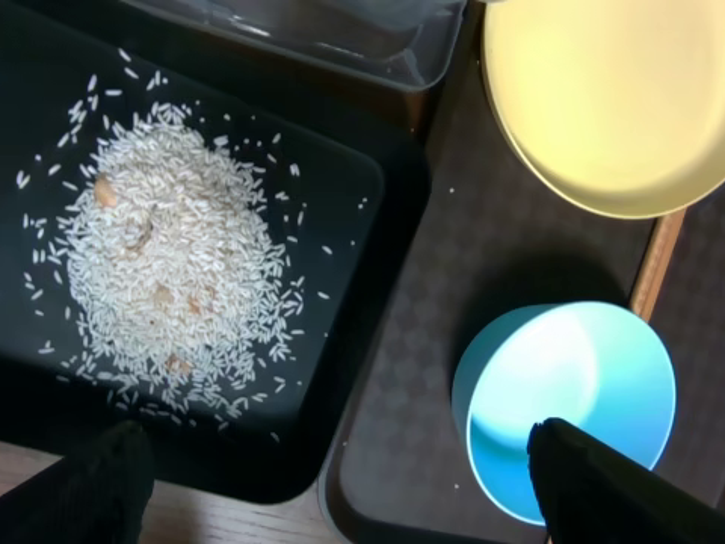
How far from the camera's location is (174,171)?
0.752ft

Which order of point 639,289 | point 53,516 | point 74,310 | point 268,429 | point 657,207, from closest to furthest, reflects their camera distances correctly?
1. point 53,516
2. point 74,310
3. point 268,429
4. point 657,207
5. point 639,289

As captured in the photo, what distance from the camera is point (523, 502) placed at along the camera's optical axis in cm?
27.0

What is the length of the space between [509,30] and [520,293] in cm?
14.4

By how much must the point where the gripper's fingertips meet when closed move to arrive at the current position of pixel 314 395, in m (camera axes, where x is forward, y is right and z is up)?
(0.172, -0.020, -0.033)

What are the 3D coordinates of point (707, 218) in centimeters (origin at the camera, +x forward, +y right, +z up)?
(31.5, 21.5, 3.3)

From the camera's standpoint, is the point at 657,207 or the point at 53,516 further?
the point at 657,207

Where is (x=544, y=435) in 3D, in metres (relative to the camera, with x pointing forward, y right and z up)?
(0.093, 0.034, -0.031)

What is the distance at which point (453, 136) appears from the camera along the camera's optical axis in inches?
10.55

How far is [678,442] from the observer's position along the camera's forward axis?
334mm

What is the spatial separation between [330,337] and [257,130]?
0.114 meters

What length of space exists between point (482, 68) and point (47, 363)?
0.873 ft

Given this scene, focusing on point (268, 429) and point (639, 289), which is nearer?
point (268, 429)

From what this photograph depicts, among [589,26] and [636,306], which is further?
[636,306]

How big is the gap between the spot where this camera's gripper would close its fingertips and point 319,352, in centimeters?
17.3

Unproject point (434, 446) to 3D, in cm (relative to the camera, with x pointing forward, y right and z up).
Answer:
(29.1, 4.2, -10.3)

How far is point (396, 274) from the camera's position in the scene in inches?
9.27

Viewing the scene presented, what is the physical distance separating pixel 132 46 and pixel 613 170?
0.871ft

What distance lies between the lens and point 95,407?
240 mm

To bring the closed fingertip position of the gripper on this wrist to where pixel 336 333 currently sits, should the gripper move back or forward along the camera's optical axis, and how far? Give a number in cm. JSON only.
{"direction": "forward", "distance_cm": 17.1}

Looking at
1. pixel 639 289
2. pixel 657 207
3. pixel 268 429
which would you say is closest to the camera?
pixel 268 429

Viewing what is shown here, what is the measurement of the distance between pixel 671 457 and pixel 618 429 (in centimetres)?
7.2

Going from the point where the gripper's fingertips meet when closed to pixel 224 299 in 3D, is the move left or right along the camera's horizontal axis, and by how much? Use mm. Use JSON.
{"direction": "left", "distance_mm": 65}

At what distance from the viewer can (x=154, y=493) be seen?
259mm

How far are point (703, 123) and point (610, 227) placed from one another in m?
0.082

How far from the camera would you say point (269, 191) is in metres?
0.249

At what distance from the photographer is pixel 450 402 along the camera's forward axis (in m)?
0.290
